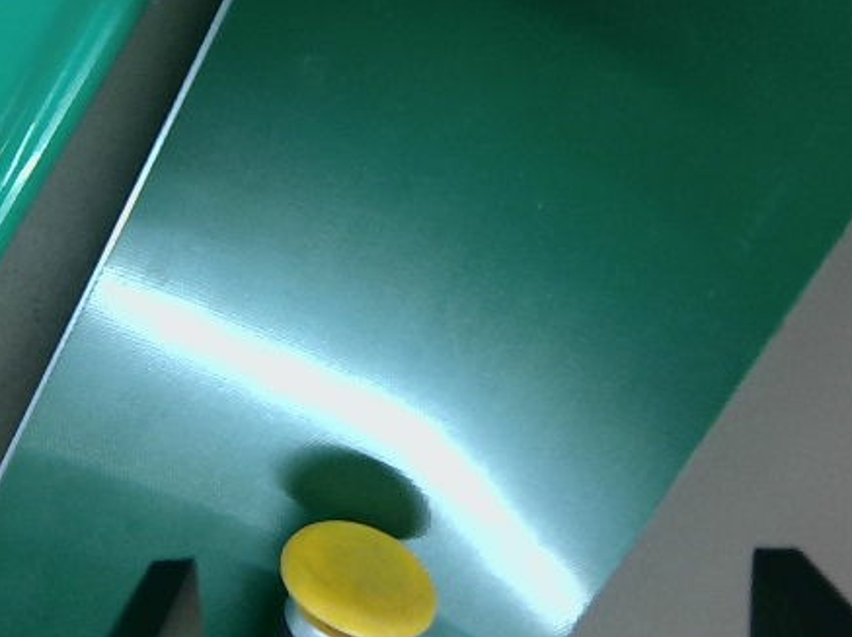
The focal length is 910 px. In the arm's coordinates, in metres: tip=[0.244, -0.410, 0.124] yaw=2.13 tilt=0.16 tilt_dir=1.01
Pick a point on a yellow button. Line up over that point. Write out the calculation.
Yellow button: at (348, 573)
Spot straight below the gripper: (432, 421)
Offset right in the image ≈ -0.022 m
Offset up in the image ≈ -0.030 m
Image right, in the arm's axes = (cos(yaw), sin(yaw)) = (cos(2.13), sin(2.13)) = (-0.531, 0.848)
Image up, in the arm's axes = (-sin(yaw), cos(yaw)) = (-0.848, -0.531)
Move = offset right * image right + offset up * image up = -0.022 * (-0.531, 0.848) + (-0.030) * (-0.848, -0.531) = (0.037, -0.003) m
New position = tip + move = (0.244, -0.410) + (0.037, -0.003) = (0.281, -0.413) m
Distance to move = sqrt(0.037^2 + (-0.003)^2) = 0.037 m
Lined up before moving (within 0.02 m)? 0.037 >= 0.02, so no
